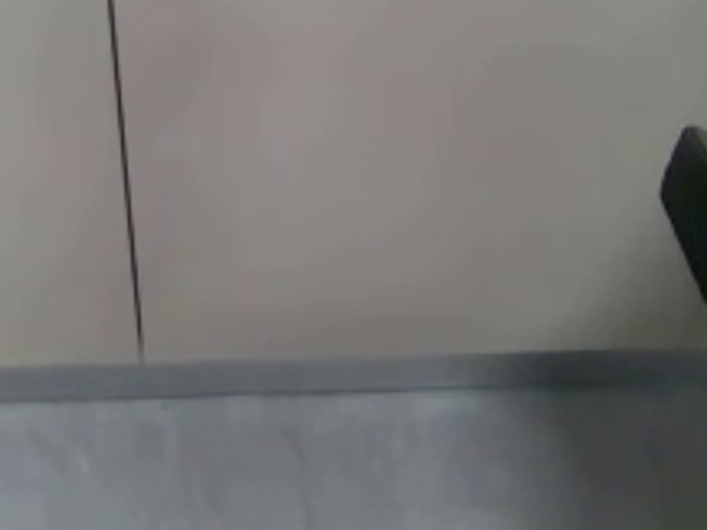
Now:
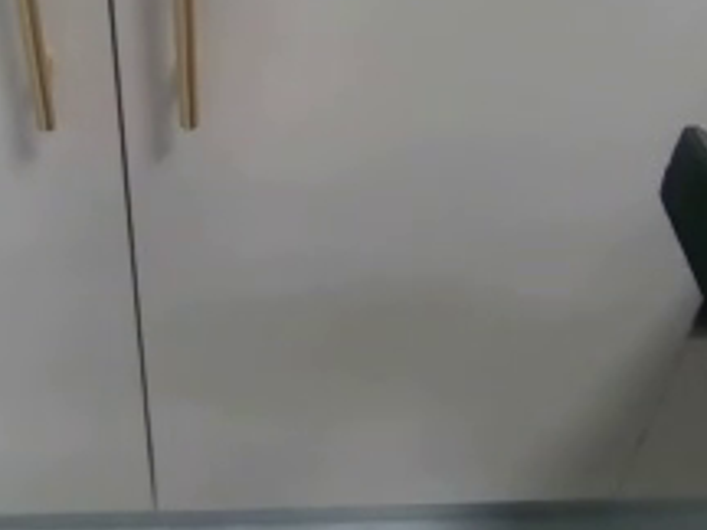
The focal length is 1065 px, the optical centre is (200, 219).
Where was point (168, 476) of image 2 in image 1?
[157, 313]
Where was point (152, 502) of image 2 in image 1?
[137, 349]
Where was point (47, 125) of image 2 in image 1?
out of view
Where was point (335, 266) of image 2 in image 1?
[359, 5]
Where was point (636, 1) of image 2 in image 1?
out of view
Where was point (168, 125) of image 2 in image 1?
out of view
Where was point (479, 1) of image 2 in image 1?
out of view
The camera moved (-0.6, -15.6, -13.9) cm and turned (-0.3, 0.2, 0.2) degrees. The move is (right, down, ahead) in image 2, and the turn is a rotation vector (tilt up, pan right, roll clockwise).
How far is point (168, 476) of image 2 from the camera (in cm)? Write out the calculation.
Same point in image 1: (157, 313)
Lens distortion: small
Corrected for the turn = (157, 313) rotated by (0.3, -0.2, -0.2) degrees = (154, 308)
Disparity in y = 308 − 476 = -168 px
Pixels from centre = 308 − 219 = 89 px
Depth = (focal length × move down − pixels from centre × move ahead) ÷ disparity = (1065 × (-15.6) − 89 × (-13.9)) ÷ (-168) = (-16614 − (-1237.1)) ÷ (-168) = -15376.9 ÷ (-168) = 91.5 cm
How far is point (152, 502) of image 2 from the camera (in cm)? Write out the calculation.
Same point in image 1: (137, 349)
Lens distortion: small
Corrected for the turn = (137, 349) rotated by (0.3, -0.2, -0.2) degrees = (134, 344)
Disparity in y = 344 − 502 = -158 px
Pixels from centre = 344 − 219 = 125 px
Depth = (focal length × move down − pixels from centre × move ahead) ÷ disparity = (1065 × (-15.6) − 125 × (-13.9)) ÷ (-158) = (-16614 − (-1737.5)) ÷ (-158) = -14876.5 ÷ (-158) = 94.2 cm
